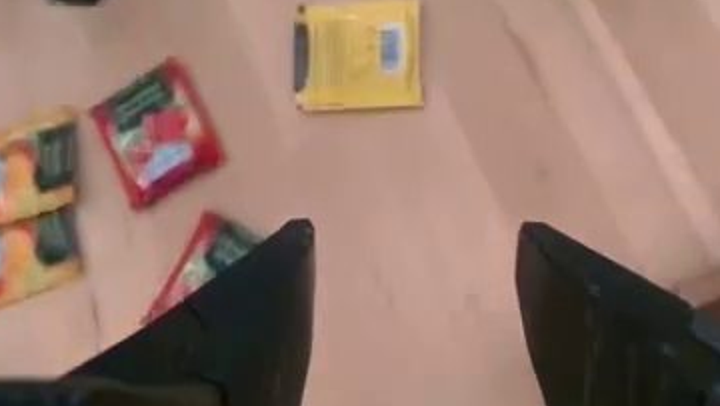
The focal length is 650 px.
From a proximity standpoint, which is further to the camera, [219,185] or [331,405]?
[219,185]

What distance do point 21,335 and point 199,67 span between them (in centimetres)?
19.4

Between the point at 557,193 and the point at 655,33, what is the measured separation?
100 mm

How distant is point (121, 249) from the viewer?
388 mm

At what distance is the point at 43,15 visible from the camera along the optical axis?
428 millimetres

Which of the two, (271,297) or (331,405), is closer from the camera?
(271,297)

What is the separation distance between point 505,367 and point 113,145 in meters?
0.26

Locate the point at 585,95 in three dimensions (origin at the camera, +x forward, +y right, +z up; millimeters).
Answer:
(340, 119, 57)

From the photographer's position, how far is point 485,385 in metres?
0.33

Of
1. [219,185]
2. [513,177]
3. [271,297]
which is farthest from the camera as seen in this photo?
[219,185]

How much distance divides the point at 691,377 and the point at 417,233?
0.29 m

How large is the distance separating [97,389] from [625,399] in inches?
2.37

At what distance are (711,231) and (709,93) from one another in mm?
70

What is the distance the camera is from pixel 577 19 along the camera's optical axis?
34.7 cm

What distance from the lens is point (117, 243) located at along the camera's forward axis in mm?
389

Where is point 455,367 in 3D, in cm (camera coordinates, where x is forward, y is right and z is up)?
(33.6, 4.8, -8.2)

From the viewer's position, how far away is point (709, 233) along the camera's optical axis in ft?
1.04

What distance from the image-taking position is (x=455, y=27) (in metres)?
0.36

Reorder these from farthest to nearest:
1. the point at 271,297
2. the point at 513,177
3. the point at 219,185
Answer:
the point at 219,185 → the point at 513,177 → the point at 271,297

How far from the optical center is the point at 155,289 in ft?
1.25

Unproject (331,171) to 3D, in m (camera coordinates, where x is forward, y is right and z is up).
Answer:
(0.366, -0.016, 0.019)

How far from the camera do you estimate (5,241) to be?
15.82 inches

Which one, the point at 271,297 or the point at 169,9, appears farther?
the point at 169,9
